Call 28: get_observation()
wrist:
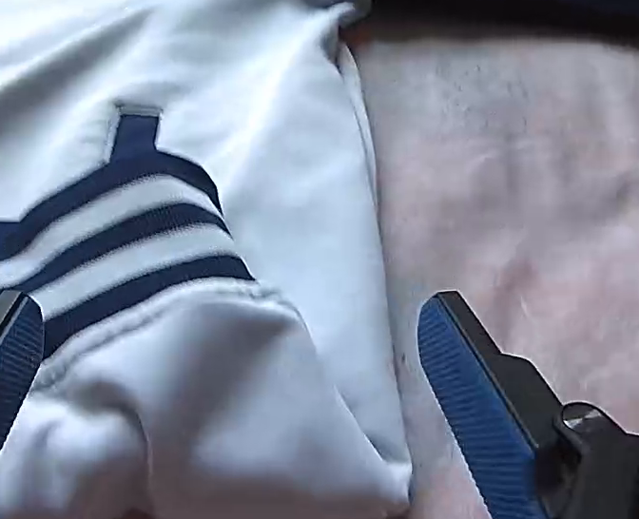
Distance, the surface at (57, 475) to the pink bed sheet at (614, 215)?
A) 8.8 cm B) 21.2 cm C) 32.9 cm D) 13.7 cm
B
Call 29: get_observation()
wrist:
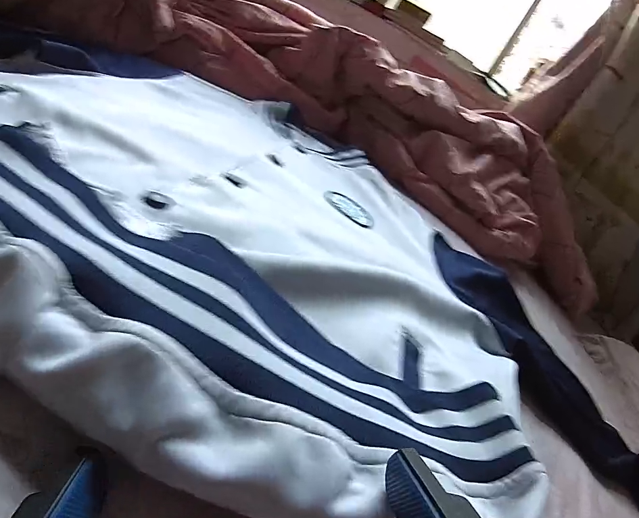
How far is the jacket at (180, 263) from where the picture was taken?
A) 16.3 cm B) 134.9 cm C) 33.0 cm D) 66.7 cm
A
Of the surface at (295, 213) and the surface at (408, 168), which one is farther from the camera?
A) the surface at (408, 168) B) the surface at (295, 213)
A
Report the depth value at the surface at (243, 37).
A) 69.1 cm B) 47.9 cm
A
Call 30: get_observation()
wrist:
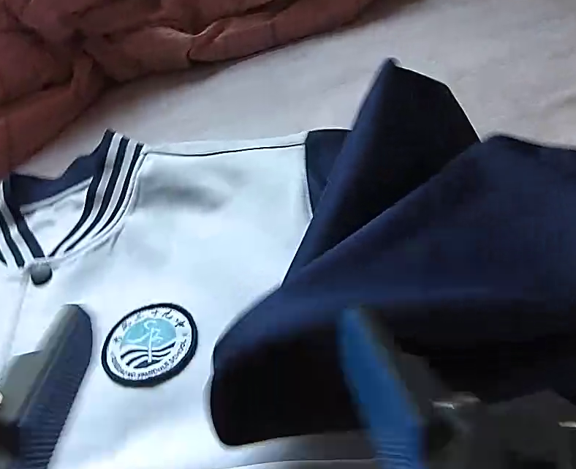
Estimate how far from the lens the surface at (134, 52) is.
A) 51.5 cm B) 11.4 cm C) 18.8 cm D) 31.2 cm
A
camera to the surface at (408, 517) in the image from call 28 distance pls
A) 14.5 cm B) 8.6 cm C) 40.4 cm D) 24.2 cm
A
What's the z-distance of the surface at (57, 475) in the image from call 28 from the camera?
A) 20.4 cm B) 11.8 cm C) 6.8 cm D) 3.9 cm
B
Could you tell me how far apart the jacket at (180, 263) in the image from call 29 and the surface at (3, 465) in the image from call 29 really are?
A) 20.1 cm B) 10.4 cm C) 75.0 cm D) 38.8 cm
B
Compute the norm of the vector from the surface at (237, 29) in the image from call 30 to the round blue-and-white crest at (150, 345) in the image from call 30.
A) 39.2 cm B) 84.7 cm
A
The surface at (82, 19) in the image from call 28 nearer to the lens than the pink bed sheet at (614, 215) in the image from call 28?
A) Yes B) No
B
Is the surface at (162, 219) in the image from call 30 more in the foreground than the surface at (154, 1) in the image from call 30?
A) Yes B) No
A
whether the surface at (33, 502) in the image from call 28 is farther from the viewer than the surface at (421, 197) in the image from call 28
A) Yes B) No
B
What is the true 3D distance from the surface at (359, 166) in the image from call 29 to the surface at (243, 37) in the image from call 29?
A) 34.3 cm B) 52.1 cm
A
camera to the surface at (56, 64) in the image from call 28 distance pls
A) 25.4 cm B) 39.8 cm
A
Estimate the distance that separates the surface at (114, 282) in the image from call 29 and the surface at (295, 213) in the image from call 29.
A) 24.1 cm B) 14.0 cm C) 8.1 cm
A
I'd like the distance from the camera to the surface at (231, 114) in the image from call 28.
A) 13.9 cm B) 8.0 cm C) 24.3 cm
C
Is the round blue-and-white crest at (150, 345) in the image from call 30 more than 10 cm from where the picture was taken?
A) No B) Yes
B
